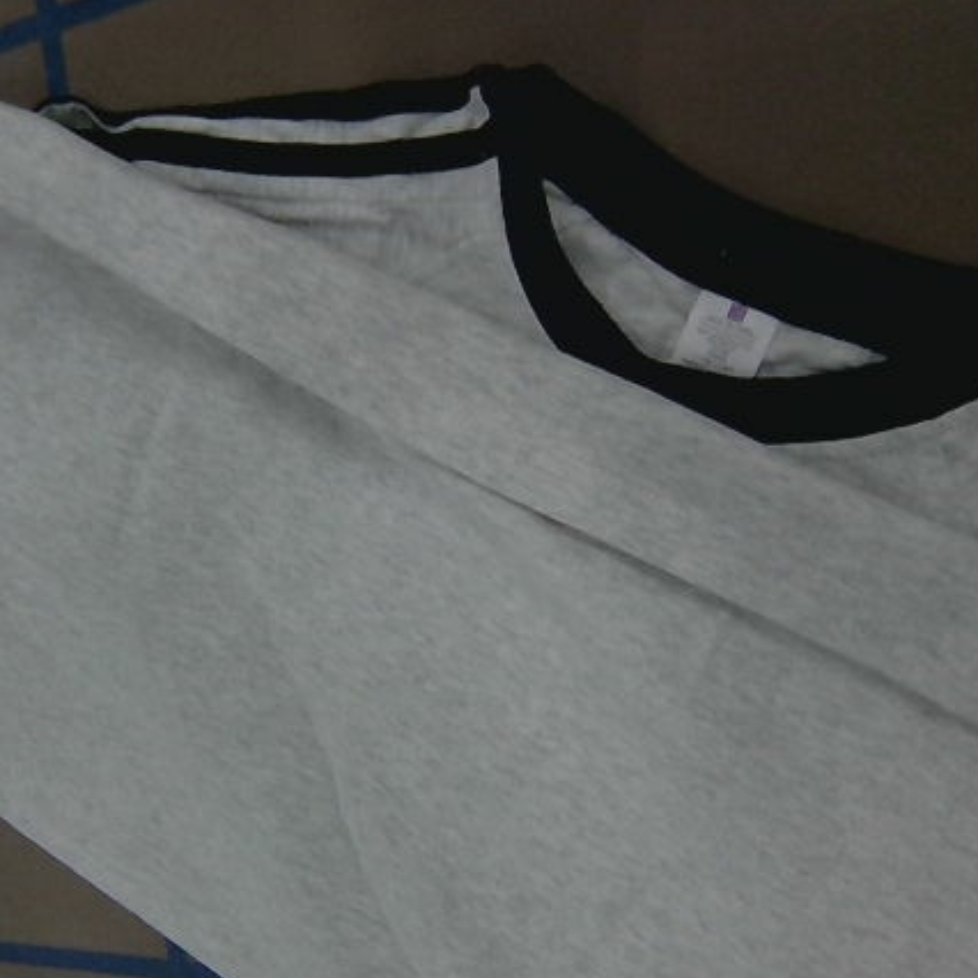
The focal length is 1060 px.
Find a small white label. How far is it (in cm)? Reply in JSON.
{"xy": [724, 336], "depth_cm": 33.2}
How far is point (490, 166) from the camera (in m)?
0.355
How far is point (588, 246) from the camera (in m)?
0.347
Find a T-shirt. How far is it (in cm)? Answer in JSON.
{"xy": [536, 724], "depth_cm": 37.1}
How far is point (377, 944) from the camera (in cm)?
40.2
